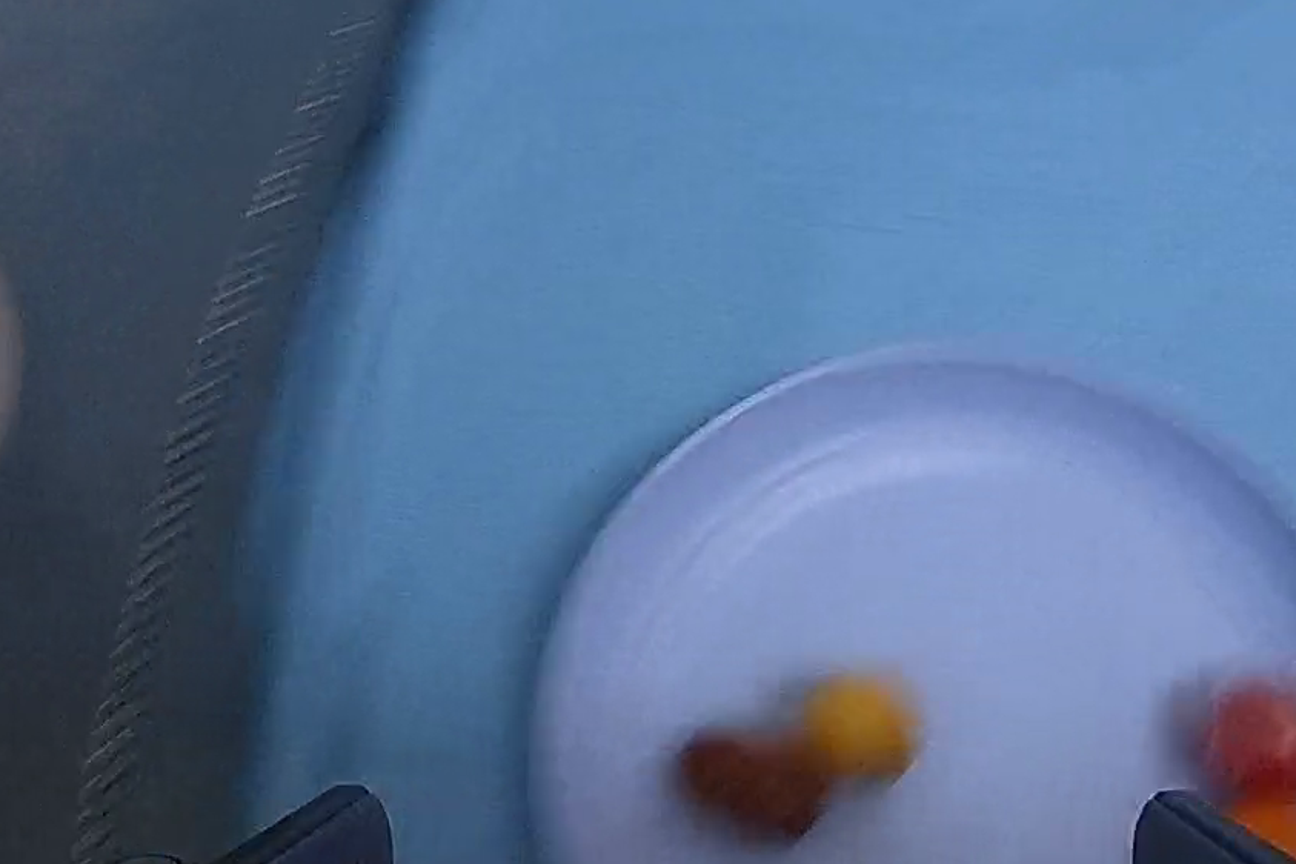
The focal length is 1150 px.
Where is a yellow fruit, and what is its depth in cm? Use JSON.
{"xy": [860, 727], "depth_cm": 24.4}
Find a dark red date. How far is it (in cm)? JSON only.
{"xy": [752, 784], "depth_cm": 24.2}
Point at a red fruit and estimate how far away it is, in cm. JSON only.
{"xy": [1267, 738], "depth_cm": 24.5}
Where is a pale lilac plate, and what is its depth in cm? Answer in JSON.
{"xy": [960, 481], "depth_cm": 28.9}
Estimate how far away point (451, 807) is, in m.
0.250
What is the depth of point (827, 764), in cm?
24.4
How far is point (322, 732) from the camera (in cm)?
25.0
